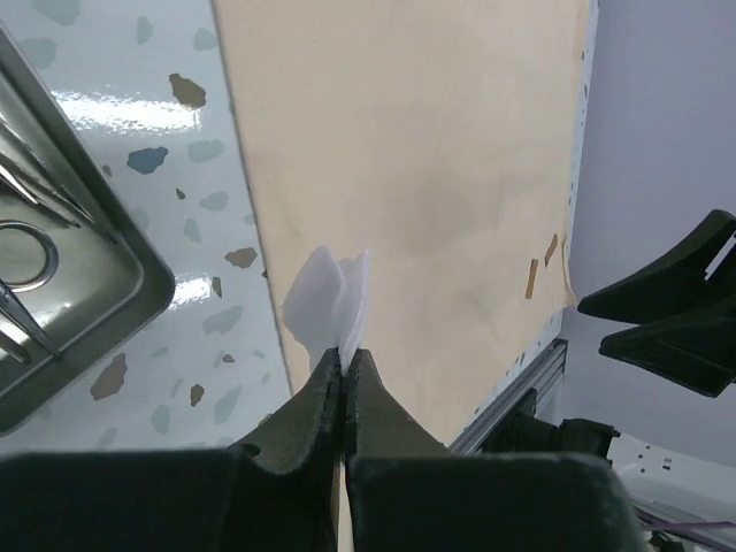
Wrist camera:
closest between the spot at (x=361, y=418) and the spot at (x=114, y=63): the spot at (x=361, y=418)
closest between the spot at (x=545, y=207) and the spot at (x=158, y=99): the spot at (x=158, y=99)
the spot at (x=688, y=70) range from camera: 69.9 cm
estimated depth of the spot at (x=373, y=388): 10.7 cm
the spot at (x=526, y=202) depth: 59.5 cm
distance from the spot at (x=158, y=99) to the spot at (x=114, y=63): 2.1 cm
